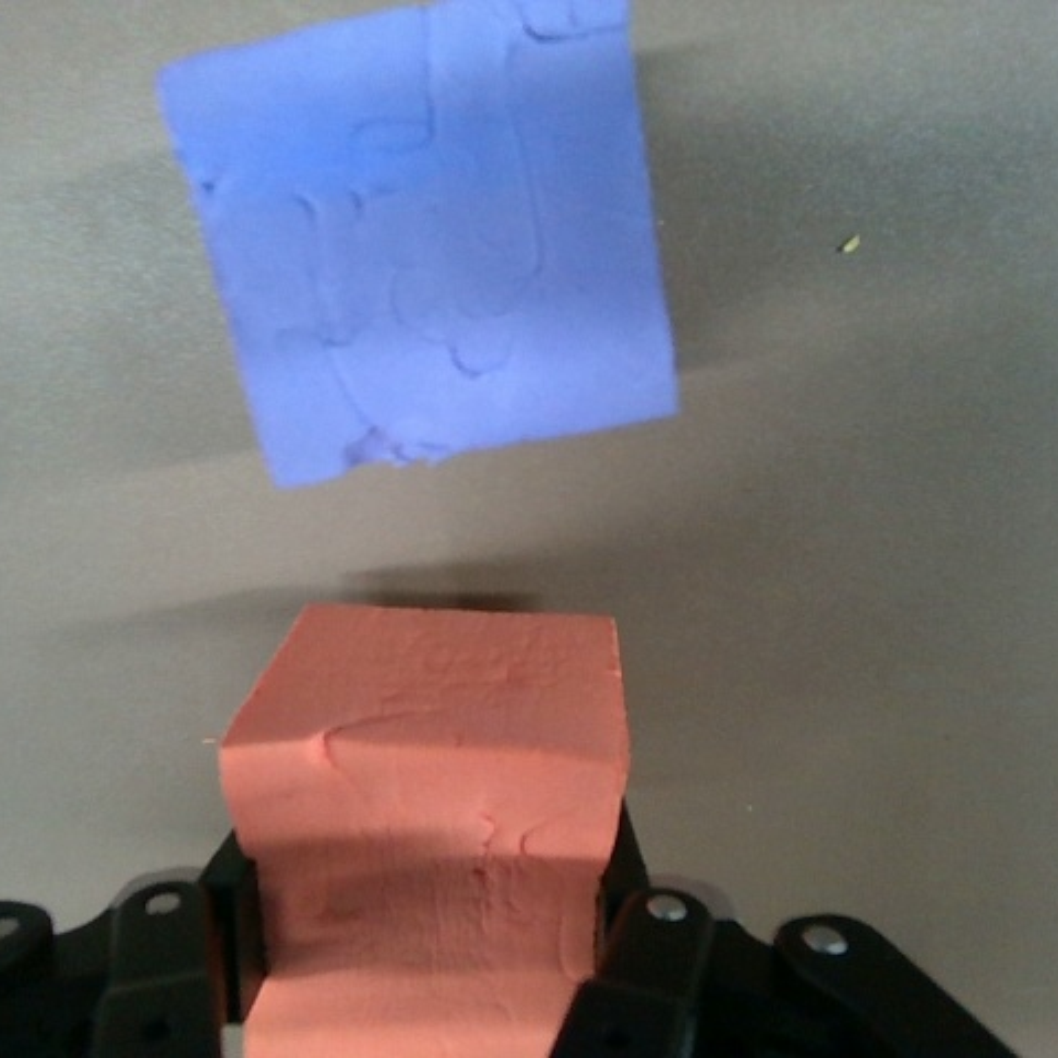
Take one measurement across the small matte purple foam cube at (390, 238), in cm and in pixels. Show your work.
Real span ~ 5.9 cm
Edge pixels: (215, 272), (650, 190)
Span in pixels = sqrt((650 - 215)**2 + (272 - 190)**2) = 443 px
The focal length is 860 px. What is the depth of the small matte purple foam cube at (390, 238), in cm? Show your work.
Distance from the camera = focal length * real span / span in pixels = 860 * 5.9 / 443 = 11.5 cm
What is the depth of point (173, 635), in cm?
20.0
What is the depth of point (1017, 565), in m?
0.20
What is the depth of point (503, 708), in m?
0.13
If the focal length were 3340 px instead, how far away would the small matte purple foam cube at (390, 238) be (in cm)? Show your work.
Distance from the camera = focal length * real span / span in pixels = 3340 * 5.9 / 443 = 44.5 cm
